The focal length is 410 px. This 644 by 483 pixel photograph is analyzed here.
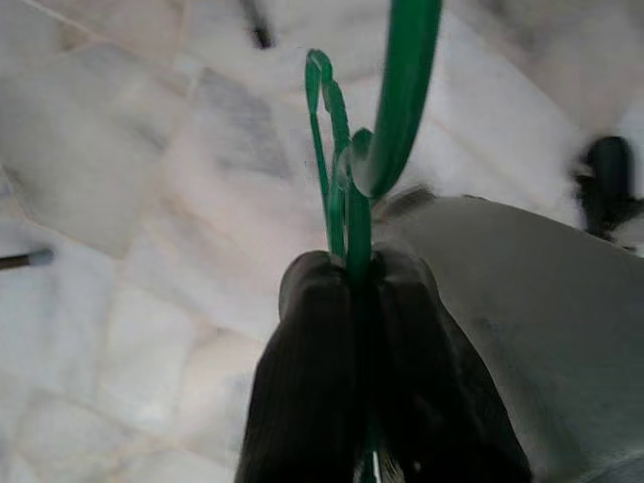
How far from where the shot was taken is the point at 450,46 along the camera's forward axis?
1.873 feet

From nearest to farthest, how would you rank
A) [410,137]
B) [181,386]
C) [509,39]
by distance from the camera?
[410,137]
[509,39]
[181,386]

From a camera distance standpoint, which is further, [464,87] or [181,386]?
[181,386]

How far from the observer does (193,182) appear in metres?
0.639

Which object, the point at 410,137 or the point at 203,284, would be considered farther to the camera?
the point at 203,284

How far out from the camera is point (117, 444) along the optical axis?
2.551 ft

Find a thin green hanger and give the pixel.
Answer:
(387, 112)

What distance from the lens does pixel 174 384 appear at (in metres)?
0.716

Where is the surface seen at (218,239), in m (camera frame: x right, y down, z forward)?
(-0.171, 0.001, 0.653)

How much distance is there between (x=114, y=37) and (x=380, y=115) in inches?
27.43

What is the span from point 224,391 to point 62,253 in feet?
1.197

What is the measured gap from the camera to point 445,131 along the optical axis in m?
0.592

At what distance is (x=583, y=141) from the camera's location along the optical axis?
0.581 meters

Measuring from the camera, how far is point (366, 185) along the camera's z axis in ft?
0.228

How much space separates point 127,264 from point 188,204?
152mm

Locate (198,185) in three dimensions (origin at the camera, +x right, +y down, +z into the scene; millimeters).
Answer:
(-199, -85, 639)

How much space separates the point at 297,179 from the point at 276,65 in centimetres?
16.6

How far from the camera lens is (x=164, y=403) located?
0.730 meters
